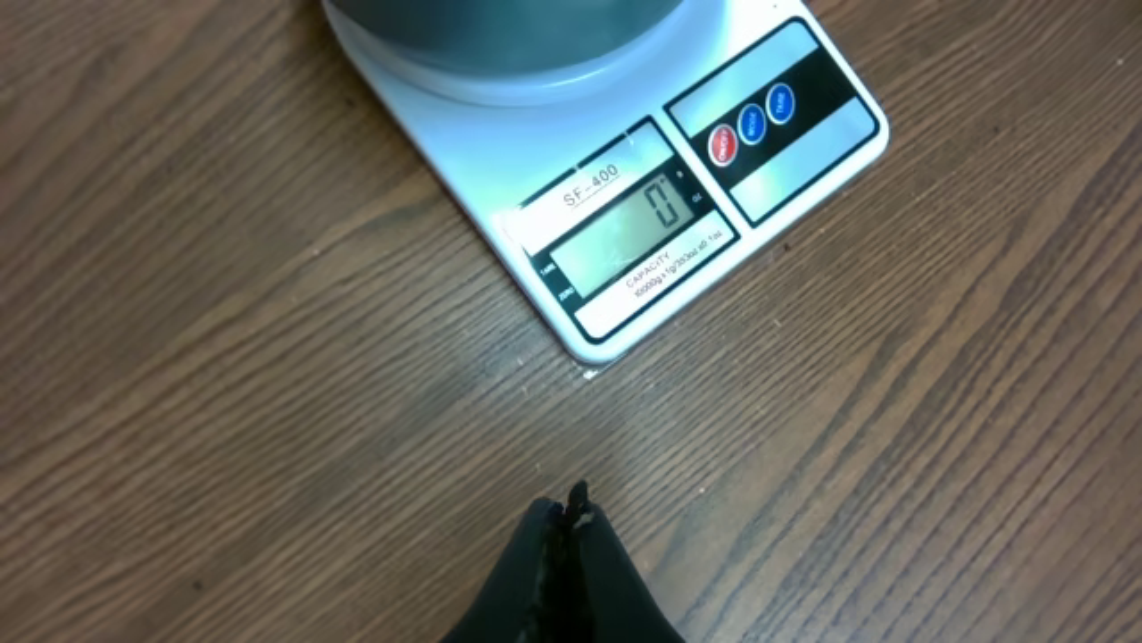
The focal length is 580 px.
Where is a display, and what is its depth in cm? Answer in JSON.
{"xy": [625, 233], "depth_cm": 20.5}
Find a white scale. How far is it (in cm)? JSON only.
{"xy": [628, 181], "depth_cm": 20.6}
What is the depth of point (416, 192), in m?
0.223
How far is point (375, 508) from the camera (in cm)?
20.1
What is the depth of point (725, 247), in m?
0.208
